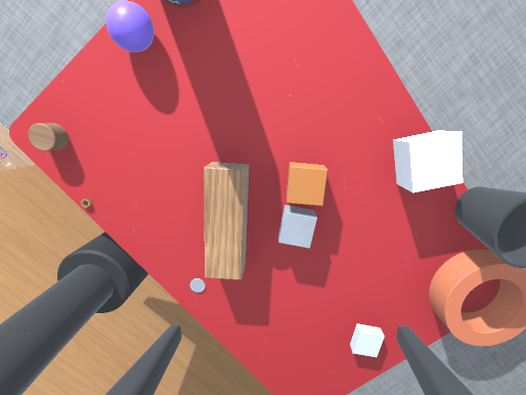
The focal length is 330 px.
[INFO] gripper tip distance to the ball at [130, 26]: 0.321 meters
[INFO] forward reach from fingertips to the block at [306, 183]: 0.227 meters
[INFO] end effector lateral offset to the block at [366, 340]: Right by 0.108 meters
[INFO] finger alignment to the block at [306, 183]: Right by 0.019 meters / up by 0.038 meters
[INFO] the block at [297, 226] approach depth from the fingertips: 0.232 meters
[INFO] fingertip-to-block at [225, 219] lateral offset: Left by 0.069 meters
[INFO] alignment offset from the gripper's centerline to the spot at pixel [276, 123]: Left by 0.014 meters / up by 0.101 meters
